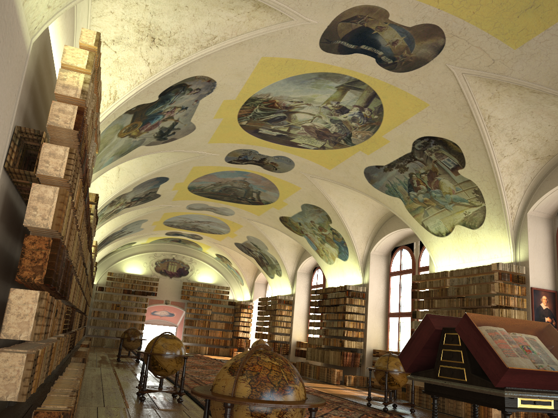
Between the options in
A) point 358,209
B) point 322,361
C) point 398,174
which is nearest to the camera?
point 398,174

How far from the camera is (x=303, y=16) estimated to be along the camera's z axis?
8861 millimetres

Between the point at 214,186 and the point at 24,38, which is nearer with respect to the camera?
the point at 24,38

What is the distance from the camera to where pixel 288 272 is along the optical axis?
88.7 ft

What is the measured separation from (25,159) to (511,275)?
11.0 meters

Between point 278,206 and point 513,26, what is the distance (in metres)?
13.7

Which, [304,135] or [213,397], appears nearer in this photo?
[213,397]

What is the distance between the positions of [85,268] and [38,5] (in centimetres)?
1020

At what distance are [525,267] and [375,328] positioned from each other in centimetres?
792

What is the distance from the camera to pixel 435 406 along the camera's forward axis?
19.8ft

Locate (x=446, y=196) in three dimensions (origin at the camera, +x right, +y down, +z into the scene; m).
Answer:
(4.85, -0.63, 13.99)

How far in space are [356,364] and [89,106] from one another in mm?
15472

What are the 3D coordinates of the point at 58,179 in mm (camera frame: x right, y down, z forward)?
(-2383, -426, 5224)

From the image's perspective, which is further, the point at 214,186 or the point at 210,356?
the point at 210,356

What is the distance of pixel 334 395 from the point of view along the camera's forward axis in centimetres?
1419

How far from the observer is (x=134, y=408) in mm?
9062

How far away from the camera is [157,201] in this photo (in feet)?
70.8

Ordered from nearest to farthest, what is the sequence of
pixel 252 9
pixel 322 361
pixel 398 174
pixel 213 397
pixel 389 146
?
pixel 213 397
pixel 252 9
pixel 389 146
pixel 398 174
pixel 322 361

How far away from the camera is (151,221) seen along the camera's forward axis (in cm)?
2606

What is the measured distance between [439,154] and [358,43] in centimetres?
449

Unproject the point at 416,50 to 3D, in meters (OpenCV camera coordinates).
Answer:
(2.80, -3.44, 9.88)

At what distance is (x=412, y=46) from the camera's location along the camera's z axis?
32.1ft

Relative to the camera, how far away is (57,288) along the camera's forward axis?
5847mm
